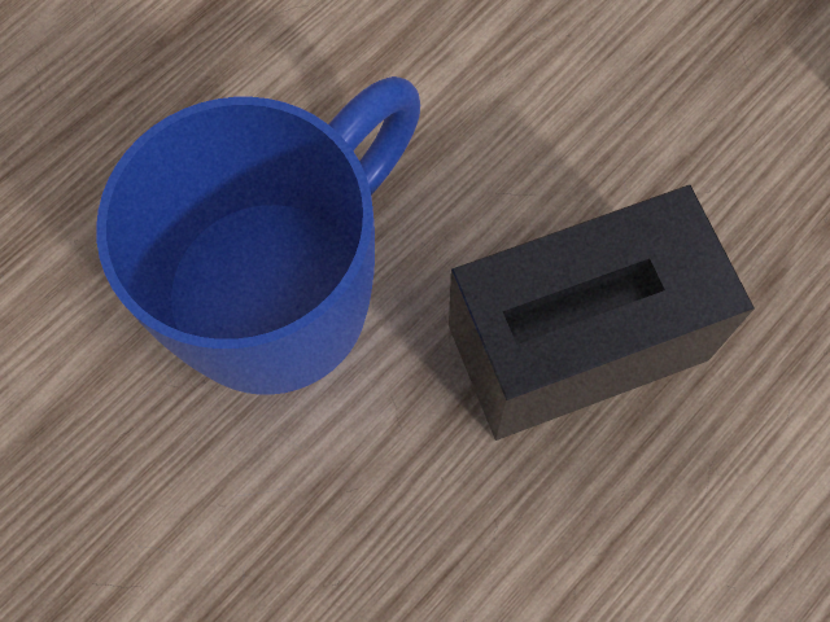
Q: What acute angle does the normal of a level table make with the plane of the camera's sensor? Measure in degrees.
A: 70 degrees
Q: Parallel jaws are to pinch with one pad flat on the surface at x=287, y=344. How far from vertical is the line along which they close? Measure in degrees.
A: 90 degrees
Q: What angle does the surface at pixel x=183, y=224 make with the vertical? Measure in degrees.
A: 7 degrees
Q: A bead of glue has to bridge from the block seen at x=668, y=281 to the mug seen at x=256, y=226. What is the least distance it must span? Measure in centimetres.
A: 2.1cm
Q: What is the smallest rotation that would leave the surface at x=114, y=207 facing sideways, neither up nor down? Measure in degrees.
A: 2 degrees
